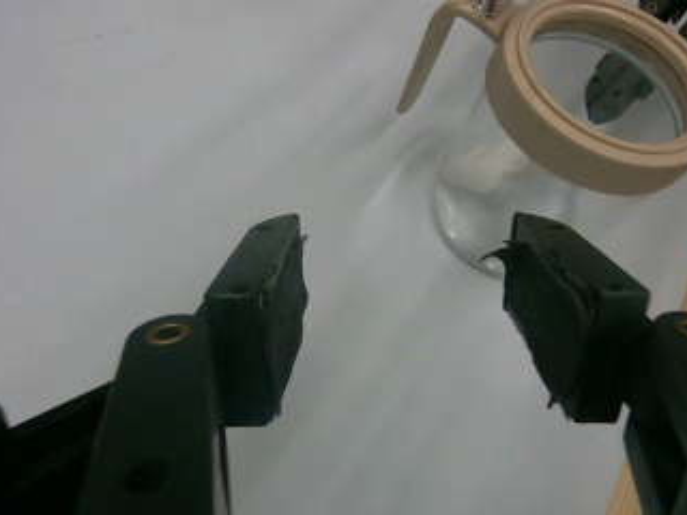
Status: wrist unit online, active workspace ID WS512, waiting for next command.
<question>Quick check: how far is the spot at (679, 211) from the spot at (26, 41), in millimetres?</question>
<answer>361 millimetres</answer>
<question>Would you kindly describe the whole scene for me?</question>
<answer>Two dark gripper fingers with worn pads reach in from the lower left and lower right over a pale, whitish surface. At the upper right is a clear container with a beige ring-shaped rim and a beige arm sticking out to the left. A narrow strip of light wood-coloured material shows at the lower right edge.</answer>
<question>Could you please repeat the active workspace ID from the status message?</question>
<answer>The active workspace ID is WS512.</answer>
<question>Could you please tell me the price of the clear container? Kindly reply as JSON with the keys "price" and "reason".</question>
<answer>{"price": null, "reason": "I can't tell the price of the container from a photo."}</answer>
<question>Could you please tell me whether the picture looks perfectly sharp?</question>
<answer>No, the picture looks somewhat soft and slightly blurry.</answer>
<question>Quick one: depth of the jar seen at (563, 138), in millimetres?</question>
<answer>135 millimetres</answer>
